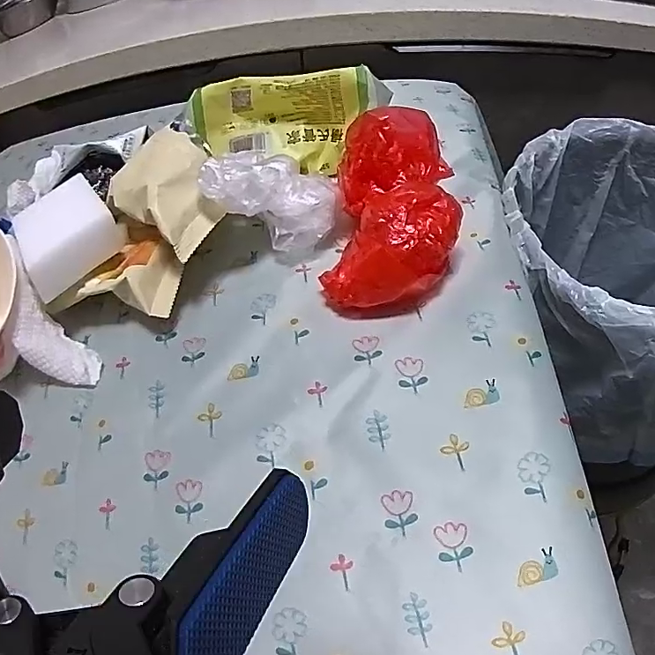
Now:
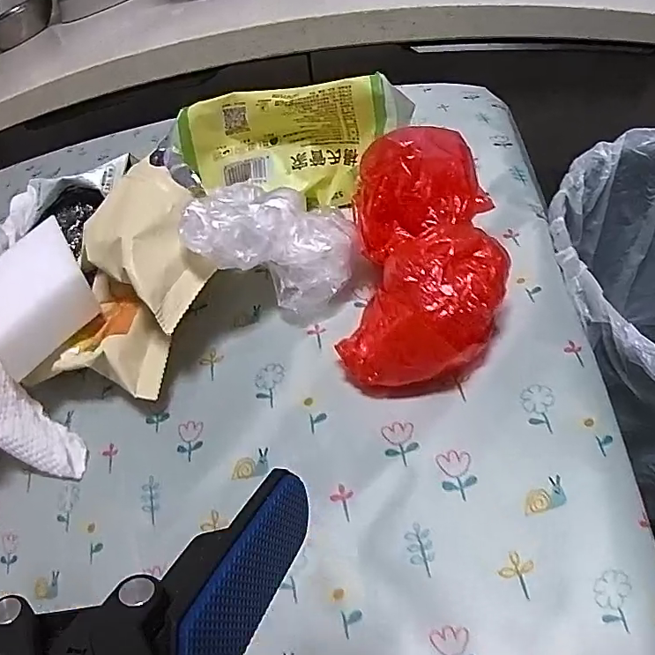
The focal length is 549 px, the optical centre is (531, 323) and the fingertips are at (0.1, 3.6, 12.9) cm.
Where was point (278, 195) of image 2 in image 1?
[277, 159]
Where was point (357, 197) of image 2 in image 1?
[341, 164]
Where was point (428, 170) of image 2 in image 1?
[401, 141]
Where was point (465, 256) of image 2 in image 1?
[425, 206]
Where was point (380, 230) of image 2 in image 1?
[359, 188]
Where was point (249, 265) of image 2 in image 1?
[251, 213]
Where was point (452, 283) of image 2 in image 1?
[414, 224]
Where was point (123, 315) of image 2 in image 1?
[143, 252]
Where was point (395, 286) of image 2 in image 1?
[369, 227]
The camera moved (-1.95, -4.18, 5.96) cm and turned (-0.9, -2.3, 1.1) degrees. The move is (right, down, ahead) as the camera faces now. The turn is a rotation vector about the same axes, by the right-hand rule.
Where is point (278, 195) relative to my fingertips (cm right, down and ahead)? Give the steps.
Same point in image 1: (277, 159)
Lens distortion: too large to triangulate
Estimated depth ≈ 27.3 cm
Right of the camera ≈ -13.9 cm
Down from the camera ≈ -7.0 cm
From the fingertips = (right, down, depth) - fingertips = (-13.9, -7.0, 27.3) - (0.1, 3.6, 12.9) = (-14.0, -10.6, 14.4) cm
If I closed now, would that point be between the fingertips? no
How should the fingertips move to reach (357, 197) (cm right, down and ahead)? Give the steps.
Same point in image 1: (341, 164)
Lens distortion: too large to triangulate
Estimated depth ≈ 28.0 cm
Right of the camera ≈ -9.4 cm
Down from the camera ≈ -6.8 cm
From the fingertips = (right, down, depth) - fingertips = (-9.4, -6.8, 28.0) - (0.1, 3.6, 12.9) = (-9.5, -10.4, 15.1) cm
If I closed now, would that point be between the fingertips? no
